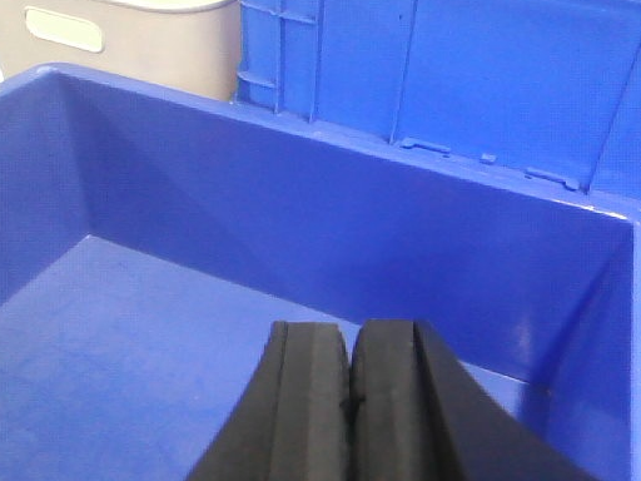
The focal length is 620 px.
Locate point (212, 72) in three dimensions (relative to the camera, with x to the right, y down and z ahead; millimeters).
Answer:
(-87, -137, 504)

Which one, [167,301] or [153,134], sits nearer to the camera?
[153,134]

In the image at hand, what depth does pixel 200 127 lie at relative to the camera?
0.48m

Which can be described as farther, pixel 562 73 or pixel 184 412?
pixel 184 412

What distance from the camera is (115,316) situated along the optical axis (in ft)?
1.73

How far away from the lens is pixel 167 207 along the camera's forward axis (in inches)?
21.24

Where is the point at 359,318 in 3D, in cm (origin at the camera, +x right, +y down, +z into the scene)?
(3.3, 6.5, 51.7)

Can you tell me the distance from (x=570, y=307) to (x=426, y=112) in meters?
0.17

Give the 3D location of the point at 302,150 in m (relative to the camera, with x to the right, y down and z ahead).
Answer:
(-0.013, -0.066, 0.453)

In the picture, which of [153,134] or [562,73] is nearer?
[562,73]

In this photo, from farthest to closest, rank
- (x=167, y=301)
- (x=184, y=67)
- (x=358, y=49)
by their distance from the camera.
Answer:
(x=167, y=301) → (x=184, y=67) → (x=358, y=49)

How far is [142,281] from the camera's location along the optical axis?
55.8 cm

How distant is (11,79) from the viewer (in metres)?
0.48

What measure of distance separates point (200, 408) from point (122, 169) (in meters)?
0.21

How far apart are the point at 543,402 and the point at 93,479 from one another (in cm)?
31.7

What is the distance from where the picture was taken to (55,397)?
46.4cm

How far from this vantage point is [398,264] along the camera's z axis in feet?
1.55

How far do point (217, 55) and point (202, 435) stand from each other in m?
0.29

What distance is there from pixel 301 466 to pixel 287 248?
433mm

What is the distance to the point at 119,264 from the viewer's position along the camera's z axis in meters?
0.57

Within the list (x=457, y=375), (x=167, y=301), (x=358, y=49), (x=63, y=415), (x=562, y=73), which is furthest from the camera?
(x=167, y=301)

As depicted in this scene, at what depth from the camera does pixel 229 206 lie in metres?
0.51

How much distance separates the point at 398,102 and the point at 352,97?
36mm
